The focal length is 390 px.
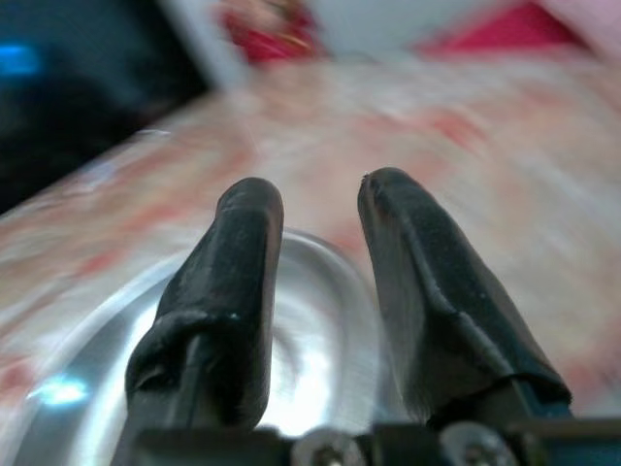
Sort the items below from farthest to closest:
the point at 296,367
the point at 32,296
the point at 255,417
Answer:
the point at 32,296 → the point at 296,367 → the point at 255,417

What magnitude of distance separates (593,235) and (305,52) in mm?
816

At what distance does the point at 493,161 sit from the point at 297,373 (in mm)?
226

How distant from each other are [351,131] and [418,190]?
0.377 metres

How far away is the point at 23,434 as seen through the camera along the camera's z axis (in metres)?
0.205

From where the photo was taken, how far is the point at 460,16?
0.838 meters

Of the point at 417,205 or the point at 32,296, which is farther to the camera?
the point at 32,296

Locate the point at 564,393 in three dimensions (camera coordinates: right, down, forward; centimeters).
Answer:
(4.3, 2.8, 6.6)

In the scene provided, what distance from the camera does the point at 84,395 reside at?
0.732ft

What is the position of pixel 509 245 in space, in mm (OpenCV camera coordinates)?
(121, 10, 238)

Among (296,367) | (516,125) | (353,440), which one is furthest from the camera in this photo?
(516,125)

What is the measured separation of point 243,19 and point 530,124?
2.584 ft

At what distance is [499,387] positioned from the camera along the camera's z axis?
0.068m

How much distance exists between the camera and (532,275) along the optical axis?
0.218m

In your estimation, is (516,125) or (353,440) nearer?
(353,440)

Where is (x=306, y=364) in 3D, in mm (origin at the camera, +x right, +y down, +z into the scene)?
(-2, 64, 186)

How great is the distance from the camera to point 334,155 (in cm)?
41.4

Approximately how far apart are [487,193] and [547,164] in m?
0.048

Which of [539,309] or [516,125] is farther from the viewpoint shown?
[516,125]

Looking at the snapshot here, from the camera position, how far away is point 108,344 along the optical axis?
0.799 ft

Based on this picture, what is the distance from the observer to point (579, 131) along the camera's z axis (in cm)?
29.6

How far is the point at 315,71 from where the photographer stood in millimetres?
859
